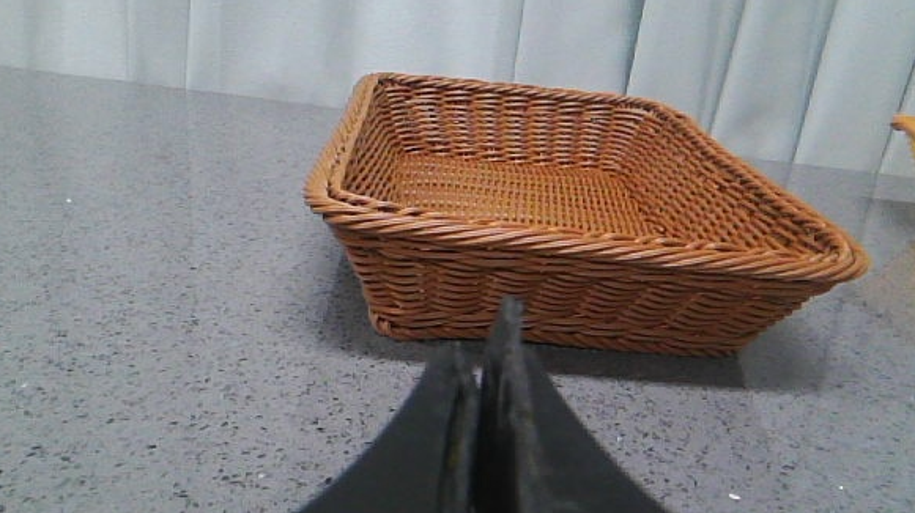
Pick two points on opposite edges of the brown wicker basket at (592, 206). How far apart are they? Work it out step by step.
Real size ≈ 23.9 cm
Opposite edges: (308, 201), (840, 229)
Apparent size = sqrt((840 - 308)^2 + (229 - 201)^2) = 533 px
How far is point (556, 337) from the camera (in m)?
0.35
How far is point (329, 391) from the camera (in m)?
0.30
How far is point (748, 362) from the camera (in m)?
0.36
